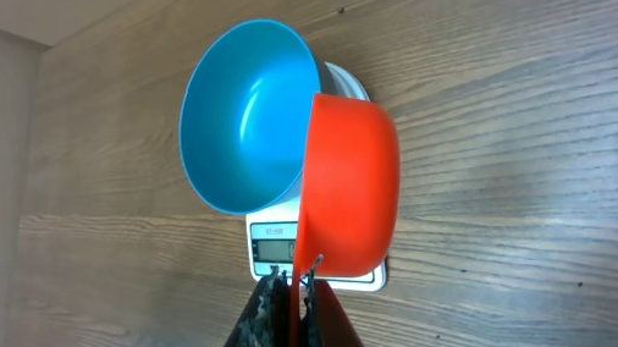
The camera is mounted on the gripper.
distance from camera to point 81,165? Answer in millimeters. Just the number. 715
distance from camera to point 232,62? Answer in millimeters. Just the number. 380
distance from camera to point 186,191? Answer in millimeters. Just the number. 529
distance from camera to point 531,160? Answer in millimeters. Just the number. 295
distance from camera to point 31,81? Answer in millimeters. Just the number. 884
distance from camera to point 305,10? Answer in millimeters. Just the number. 437
